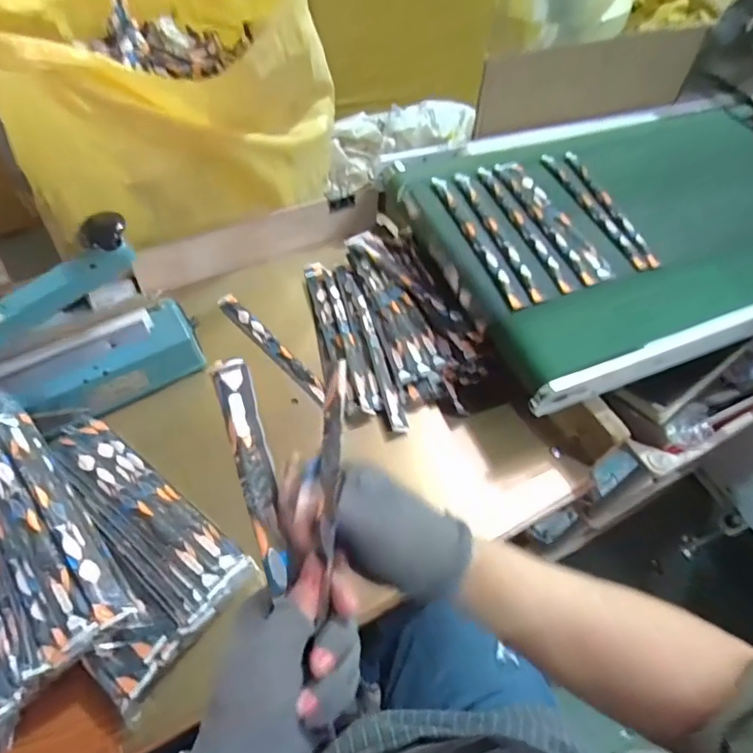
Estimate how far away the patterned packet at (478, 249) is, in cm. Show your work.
Opposite edges: (435, 177), (521, 309)
Actual size ≈ 19.6 cm
Apparent size = sqrt((521 - 435)^2 + (309 - 177)^2) = 158 px
Focal length ≈ 530 px
Distance = focal length * actual size / apparent size = 530 * 19.6 / 158 = 65.7 cm
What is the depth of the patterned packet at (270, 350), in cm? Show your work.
Opposite edges: (221, 298), (323, 397)
Actual size ≈ 18.2 cm
Apparent size = sqrt((323 - 221)^2 + (397 - 298)^2) = 142 px
Distance = focal length * actual size / apparent size = 530 * 18.2 / 142 = 67.9 cm
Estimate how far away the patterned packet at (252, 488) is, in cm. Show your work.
Opposite edges: (227, 359), (285, 589)
Actual size ≈ 13.6 cm
Apparent size = sqrt((285 - 227)^2 + (589 - 359)^2) = 237 px
Distance = focal length * actual size / apparent size = 530 * 13.6 / 237 = 30.4 cm
